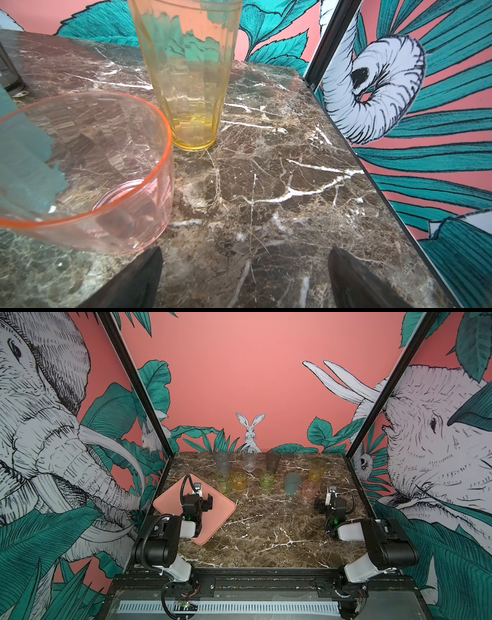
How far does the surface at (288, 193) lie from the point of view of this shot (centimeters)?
20.3
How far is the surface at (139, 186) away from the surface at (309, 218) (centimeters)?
17.1
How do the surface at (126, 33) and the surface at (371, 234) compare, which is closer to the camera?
surface at (371, 234)
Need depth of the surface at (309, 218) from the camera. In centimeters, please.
18.9
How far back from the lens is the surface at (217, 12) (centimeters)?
11.4
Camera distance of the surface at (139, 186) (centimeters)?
7.9
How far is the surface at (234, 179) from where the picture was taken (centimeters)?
20.1
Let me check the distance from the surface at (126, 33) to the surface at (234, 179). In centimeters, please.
36.1
